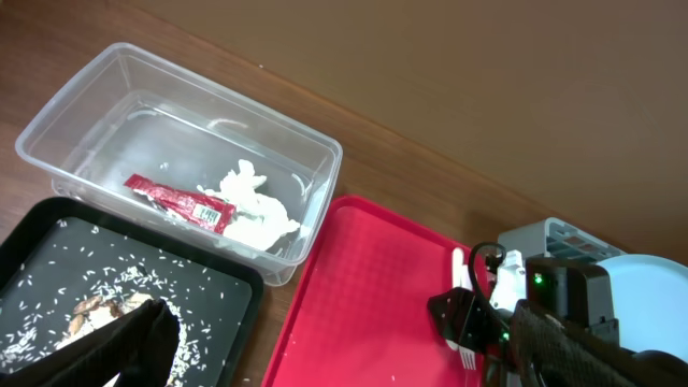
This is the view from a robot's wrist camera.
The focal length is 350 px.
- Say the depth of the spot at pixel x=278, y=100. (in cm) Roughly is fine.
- 60 centimetres
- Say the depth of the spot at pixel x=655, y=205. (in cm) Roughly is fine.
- 65 centimetres
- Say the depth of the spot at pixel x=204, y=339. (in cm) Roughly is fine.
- 42 centimetres
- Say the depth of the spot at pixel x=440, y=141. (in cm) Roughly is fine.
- 66 centimetres
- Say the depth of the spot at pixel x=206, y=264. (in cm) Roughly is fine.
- 45 centimetres
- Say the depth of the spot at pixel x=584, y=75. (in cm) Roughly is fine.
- 48 centimetres
